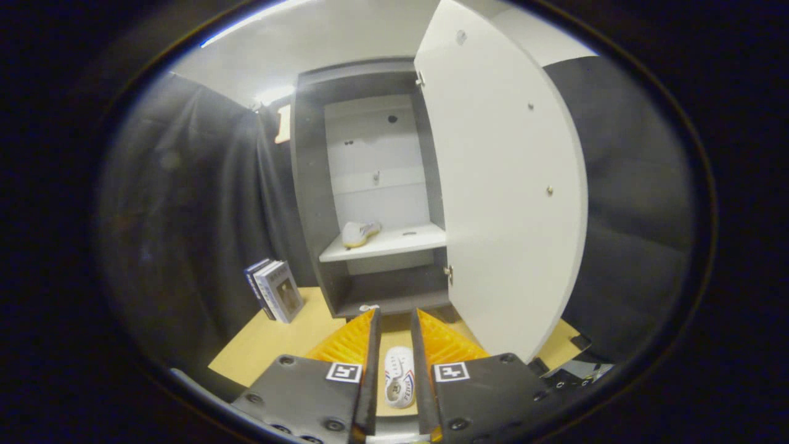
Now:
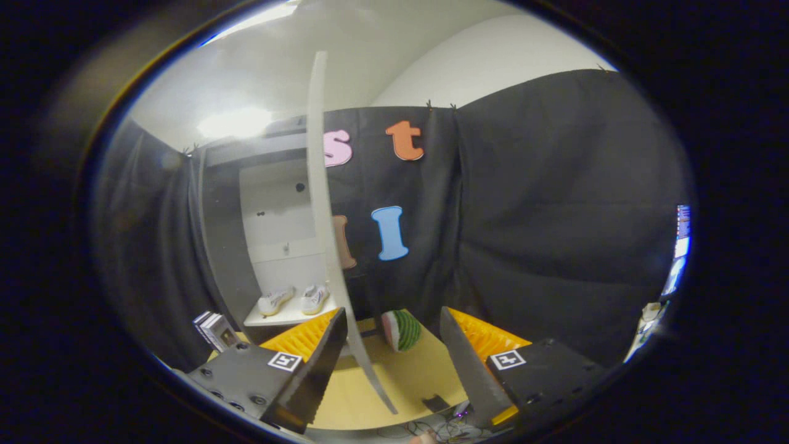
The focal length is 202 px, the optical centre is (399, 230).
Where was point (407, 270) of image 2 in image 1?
hidden
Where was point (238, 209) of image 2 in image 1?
[323, 139]
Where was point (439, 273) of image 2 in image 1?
hidden
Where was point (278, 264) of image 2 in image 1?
[366, 197]
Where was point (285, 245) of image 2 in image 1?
[375, 174]
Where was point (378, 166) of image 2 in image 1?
hidden
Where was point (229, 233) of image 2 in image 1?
[313, 154]
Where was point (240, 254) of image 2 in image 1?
[322, 181]
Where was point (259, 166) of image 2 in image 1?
[346, 98]
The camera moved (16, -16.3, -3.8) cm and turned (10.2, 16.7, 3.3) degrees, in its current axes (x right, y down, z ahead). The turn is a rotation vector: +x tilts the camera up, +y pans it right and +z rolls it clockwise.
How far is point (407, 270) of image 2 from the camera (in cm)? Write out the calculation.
In image 1: hidden, so can't triangulate
Depth by eye ≈ 107.7 cm
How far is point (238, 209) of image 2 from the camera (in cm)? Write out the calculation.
In image 1: (323, 139)
Lens distortion: too large to triangulate
Depth by eye ≈ 60.4 cm
